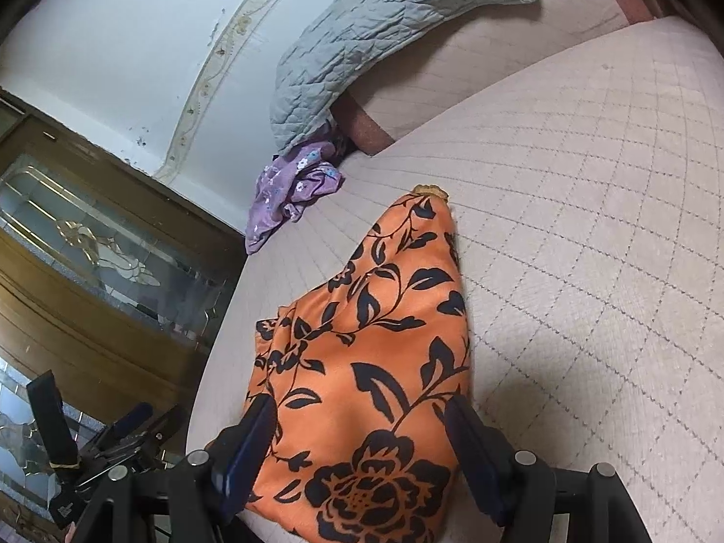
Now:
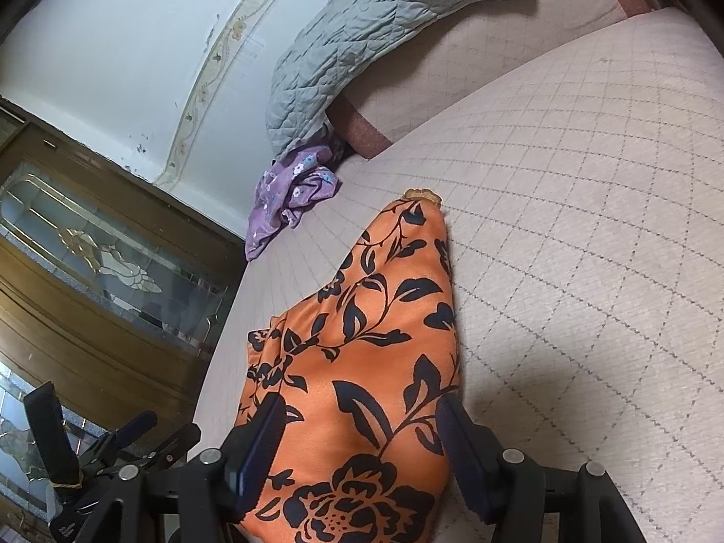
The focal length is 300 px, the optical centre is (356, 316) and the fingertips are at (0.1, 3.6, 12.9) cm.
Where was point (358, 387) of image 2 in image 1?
[376, 367]
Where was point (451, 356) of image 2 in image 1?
[463, 339]
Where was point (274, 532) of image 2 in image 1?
[294, 513]
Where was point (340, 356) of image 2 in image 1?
[356, 341]
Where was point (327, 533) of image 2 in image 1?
[350, 511]
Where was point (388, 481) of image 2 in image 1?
[406, 457]
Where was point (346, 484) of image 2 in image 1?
[364, 464]
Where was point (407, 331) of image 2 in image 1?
[421, 317]
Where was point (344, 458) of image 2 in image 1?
[363, 436]
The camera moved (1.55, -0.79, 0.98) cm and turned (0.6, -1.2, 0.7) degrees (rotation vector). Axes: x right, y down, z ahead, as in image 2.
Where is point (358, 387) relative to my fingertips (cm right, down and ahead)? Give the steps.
Same point in image 1: (376, 367)
Lens distortion: small
Corrected for the turn = (376, 367) rotated by (-0.6, 1.2, -0.7) degrees = (383, 370)
Parallax in x = 383 - 358 = 25 px
Pixels from centre = 383 - 356 = 27 px
Depth = (focal length * move right - pixels from centre * move ahead) / parallax = (300 * 1.55 - 27 * 0.98) / 25 = (465 - 26.46) / 25 = 438.54 / 25 = 17.5 cm
Right of the camera = (x - centre x) * depth / focal length = (358 - 356) * 17.5 / 300 = 0.1 cm
Down from the camera = (y - centre y) * depth / focal length = (387 - 316) * 17.5 / 300 = 4.1 cm
Offset = (right, down, depth) - fingertips = (0.1, 4.1, 17.5) - (0.1, 3.6, 12.9) = (0.0, 0.5, 4.6) cm
Between the fingers? no
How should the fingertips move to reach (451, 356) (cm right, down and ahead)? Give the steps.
Same point in image 1: (463, 339)
Lens distortion: small
Corrected for the turn = (463, 339) rotated by (-0.6, 1.2, -0.7) degrees = (471, 341)
Parallax in x = 471 - 451 = 20 px
Pixels from centre = 471 - 356 = 115 px
Depth = (focal length * move right - pixels from centre * move ahead) / parallax = (300 * 1.55 - 115 * 0.98) / 20 = (465 - 112.7) / 20 = 352.3 / 20 = 17.6 cm
Right of the camera ≈ 5.8 cm
Down from the camera ≈ 2.4 cm
Offset = (right, down, depth) - fingertips = (5.8, 2.4, 17.6) - (0.1, 3.6, 12.9) = (5.7, -1.2, 4.7) cm
Between the fingers? no
